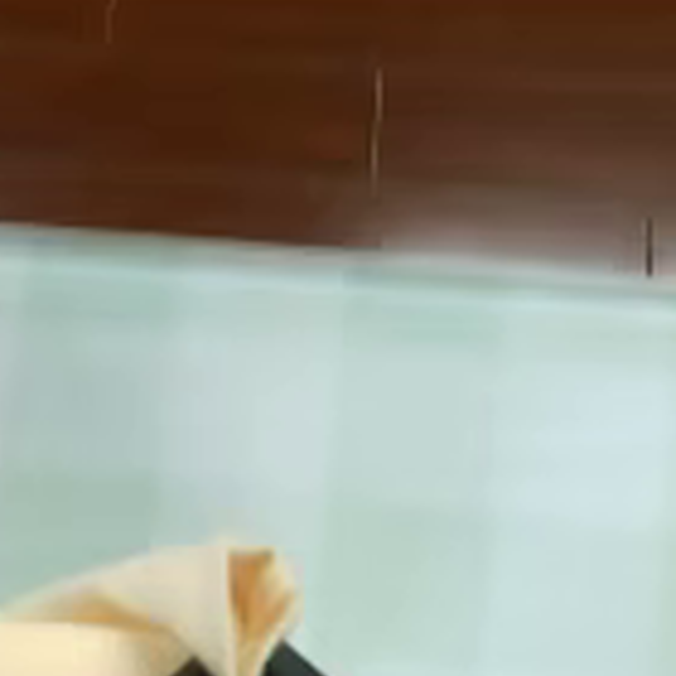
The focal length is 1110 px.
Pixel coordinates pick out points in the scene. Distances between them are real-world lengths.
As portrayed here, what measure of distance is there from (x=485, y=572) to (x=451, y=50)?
5.46 inches

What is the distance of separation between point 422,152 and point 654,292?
0.227ft

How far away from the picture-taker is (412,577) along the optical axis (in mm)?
266

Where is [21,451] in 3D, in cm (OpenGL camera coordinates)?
(-7.8, -2.8, -26.7)

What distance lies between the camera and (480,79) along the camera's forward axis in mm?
306

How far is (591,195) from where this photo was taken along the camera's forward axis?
0.299m

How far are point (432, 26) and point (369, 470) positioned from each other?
0.402ft

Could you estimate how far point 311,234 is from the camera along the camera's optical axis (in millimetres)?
290

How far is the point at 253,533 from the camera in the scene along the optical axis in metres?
0.266

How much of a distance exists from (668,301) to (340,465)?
9.4 cm

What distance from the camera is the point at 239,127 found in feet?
0.974

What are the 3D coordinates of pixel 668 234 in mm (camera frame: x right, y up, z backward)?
(84, 26, -298)

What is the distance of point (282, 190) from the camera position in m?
0.293

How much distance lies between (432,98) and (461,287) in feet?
0.172

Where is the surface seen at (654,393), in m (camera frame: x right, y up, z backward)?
(0.079, -0.014, -0.285)

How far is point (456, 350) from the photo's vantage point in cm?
28.4

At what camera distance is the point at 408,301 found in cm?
28.7

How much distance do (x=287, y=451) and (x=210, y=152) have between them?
0.082 metres
